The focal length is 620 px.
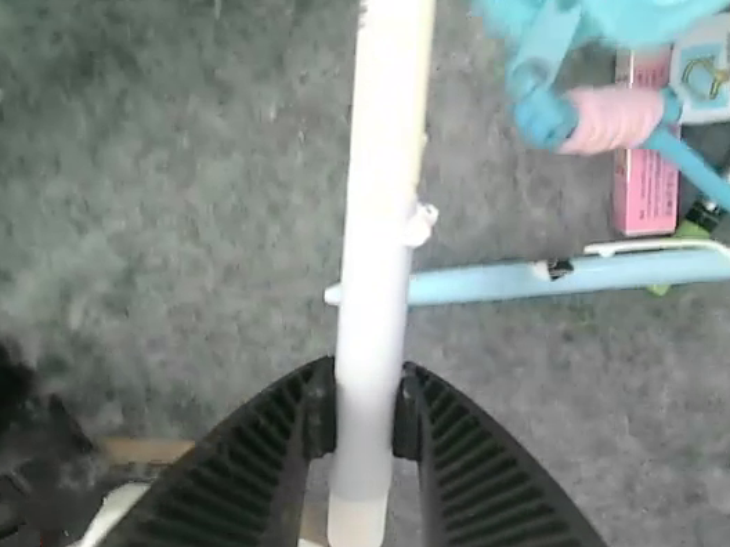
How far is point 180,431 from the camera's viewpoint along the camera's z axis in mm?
230

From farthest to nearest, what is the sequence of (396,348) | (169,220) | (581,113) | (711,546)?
(711,546), (169,220), (581,113), (396,348)

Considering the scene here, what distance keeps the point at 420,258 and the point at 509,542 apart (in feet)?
0.435

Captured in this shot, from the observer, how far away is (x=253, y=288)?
0.702ft

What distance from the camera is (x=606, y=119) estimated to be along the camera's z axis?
176 mm

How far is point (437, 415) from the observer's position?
0.114m

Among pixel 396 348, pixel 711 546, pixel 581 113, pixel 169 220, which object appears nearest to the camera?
pixel 396 348

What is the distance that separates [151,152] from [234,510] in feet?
0.466

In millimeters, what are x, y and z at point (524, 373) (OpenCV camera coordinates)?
(58, 36, 221)

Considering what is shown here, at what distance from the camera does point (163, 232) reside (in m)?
0.210

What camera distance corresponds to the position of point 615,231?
0.674 ft

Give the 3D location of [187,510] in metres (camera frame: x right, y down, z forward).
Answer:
(-0.025, 0.033, 0.089)

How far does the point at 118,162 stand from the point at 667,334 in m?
0.194

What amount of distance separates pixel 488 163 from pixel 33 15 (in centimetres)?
14.4

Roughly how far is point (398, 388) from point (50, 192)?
0.143 m

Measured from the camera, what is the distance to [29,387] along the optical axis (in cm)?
22.5

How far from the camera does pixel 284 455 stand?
10.4 centimetres

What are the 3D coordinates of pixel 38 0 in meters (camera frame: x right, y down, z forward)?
(-0.096, -0.080, 0.191)

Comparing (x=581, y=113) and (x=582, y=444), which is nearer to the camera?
(x=581, y=113)

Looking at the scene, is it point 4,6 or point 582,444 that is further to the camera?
point 582,444

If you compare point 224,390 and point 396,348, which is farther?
point 224,390

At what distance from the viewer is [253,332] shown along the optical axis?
0.218 meters

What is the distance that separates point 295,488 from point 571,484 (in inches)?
6.54
